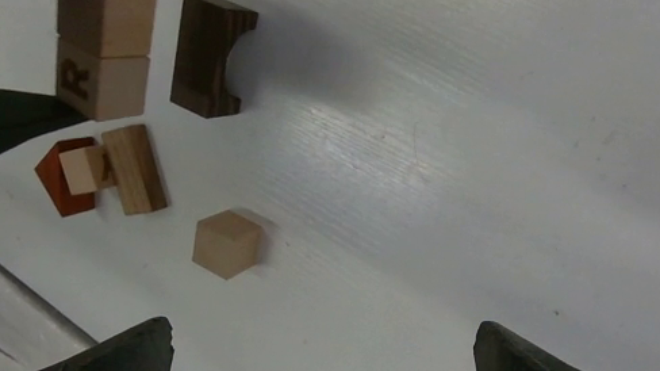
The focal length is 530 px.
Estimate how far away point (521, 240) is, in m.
0.267
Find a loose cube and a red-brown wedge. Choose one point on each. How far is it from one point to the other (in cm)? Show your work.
Loose cube: at (229, 241), depth ≈ 32.2 cm
Red-brown wedge: at (60, 176), depth ≈ 38.0 cm
Difference in the image plane ≈ 14.4 cm
Depth difference = 38.0 − 32.2 = 5.8 cm
Total distance = √(difference in the image plane² + depth difference²) = √(14.4² + 5.8²) = 15.5 cm
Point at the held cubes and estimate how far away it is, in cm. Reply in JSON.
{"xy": [103, 52], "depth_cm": 23.1}
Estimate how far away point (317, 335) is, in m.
0.351
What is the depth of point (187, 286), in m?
0.395
